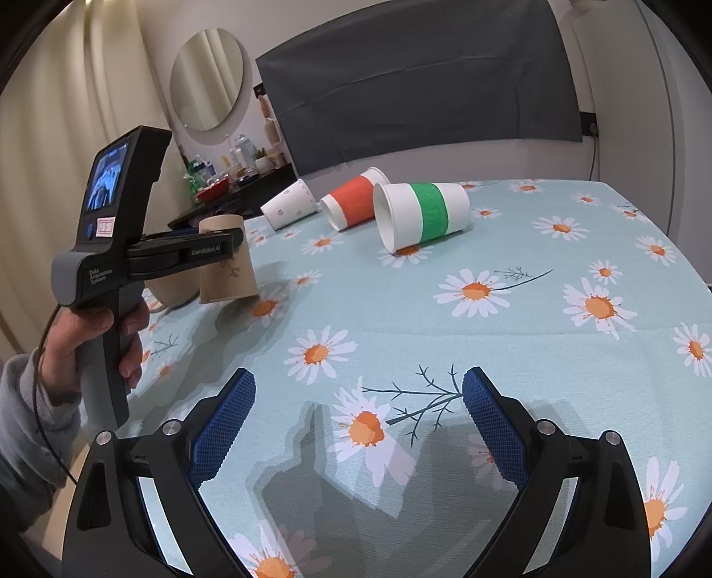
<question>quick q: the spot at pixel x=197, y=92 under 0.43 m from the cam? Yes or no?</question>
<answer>no</answer>
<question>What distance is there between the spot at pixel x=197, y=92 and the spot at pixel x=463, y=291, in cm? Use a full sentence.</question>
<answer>From the spot at pixel x=197, y=92 to the spot at pixel x=463, y=291 it is 157.1 cm.</answer>
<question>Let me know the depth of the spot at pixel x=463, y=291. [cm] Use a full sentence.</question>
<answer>From the lens, the spot at pixel x=463, y=291 is about 20.8 cm away.</answer>
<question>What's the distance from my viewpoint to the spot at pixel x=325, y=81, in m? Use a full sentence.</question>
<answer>In this image, the depth of the spot at pixel x=325, y=81 is roughly 0.795 m.</answer>
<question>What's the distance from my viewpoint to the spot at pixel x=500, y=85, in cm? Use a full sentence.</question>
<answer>The camera is separated from the spot at pixel x=500, y=85 by 59.8 cm.</answer>
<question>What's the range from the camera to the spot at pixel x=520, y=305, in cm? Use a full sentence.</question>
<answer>The range from the camera to the spot at pixel x=520, y=305 is 17.6 cm.</answer>
